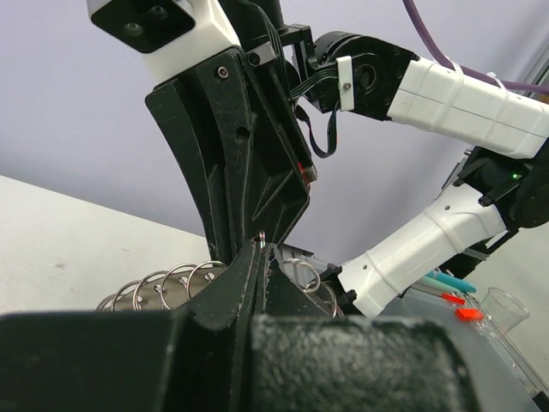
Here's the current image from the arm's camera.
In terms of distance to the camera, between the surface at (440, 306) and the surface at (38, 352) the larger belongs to the surface at (440, 306).
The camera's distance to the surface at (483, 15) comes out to 56.4 centimeters.
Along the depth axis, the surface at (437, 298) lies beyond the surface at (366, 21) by 26.7 centimeters.
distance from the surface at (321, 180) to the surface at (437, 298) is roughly 43.5 centimeters
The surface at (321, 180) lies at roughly 69.1 centimeters from the camera.
